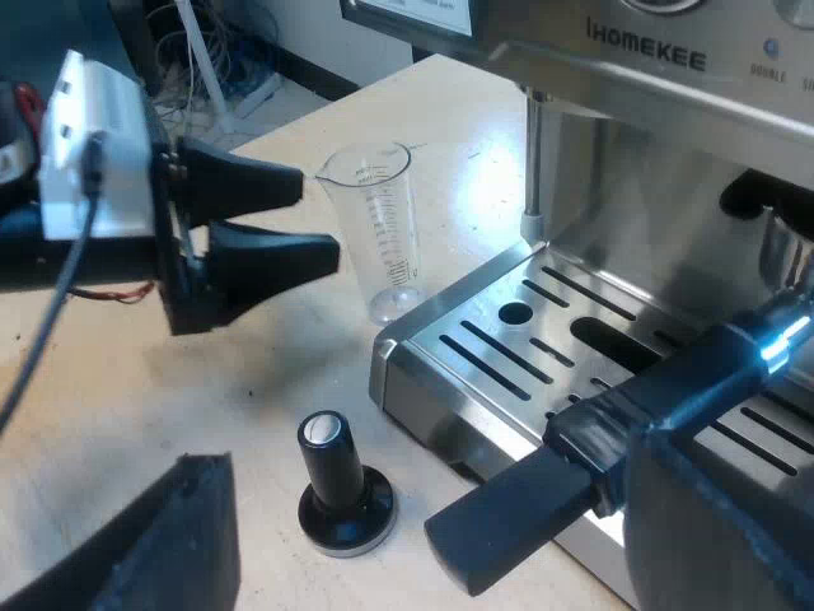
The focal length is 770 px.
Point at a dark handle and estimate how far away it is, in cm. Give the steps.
Location: (510, 516)
Opposite edges: (443, 564), (579, 467)
Size in the image = sqrt((579 - 443)^2 + (564 - 467)^2) = 167 px
Real size: about 4.8 cm
Depth = focal length * real size / size in the image = 770 * 4.8 / 167 = 22.1 cm
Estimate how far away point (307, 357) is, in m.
0.503
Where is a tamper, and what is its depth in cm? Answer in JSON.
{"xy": [349, 502], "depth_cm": 38.6}
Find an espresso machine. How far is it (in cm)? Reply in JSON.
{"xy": [668, 222], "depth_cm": 38.6}
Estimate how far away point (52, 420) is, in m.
0.485
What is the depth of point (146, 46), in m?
1.488
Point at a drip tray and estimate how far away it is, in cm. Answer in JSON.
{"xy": [532, 334], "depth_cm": 41.6}
